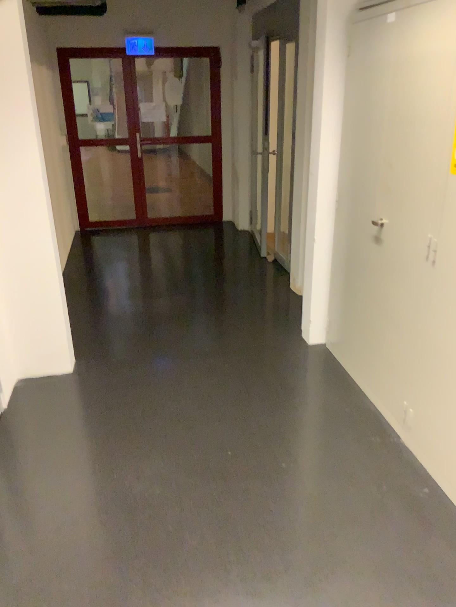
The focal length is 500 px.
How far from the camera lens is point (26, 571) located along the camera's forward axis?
5.76ft

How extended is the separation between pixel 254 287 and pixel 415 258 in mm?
2326

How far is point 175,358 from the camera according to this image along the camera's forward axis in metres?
3.21

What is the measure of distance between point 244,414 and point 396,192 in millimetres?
1325

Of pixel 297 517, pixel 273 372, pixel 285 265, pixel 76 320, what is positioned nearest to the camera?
pixel 297 517

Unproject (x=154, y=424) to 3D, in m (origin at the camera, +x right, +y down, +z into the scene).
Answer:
(-0.37, 0.65, 2.55)

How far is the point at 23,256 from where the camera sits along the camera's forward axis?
8.98ft

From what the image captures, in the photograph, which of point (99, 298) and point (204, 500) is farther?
point (99, 298)

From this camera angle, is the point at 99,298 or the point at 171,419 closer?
the point at 171,419

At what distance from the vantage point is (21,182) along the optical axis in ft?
8.58

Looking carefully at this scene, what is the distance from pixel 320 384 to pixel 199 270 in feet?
7.22

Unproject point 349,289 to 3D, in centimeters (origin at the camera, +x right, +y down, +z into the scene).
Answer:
(69, -4, 285)

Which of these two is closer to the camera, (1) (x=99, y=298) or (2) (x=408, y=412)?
(2) (x=408, y=412)

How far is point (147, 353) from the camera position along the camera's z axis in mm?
3283

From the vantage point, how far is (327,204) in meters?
2.92

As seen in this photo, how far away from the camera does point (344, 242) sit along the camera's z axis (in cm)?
285

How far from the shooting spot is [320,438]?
7.95ft

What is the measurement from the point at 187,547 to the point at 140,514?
255mm

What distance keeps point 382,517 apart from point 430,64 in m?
1.76

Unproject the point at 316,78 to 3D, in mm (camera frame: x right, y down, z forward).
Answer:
(487, -1200, 2756)

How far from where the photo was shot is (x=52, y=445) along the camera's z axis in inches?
95.0

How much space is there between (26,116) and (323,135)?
1579 mm

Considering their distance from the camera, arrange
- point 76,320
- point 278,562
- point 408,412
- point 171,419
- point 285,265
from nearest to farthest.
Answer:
point 278,562
point 408,412
point 171,419
point 76,320
point 285,265
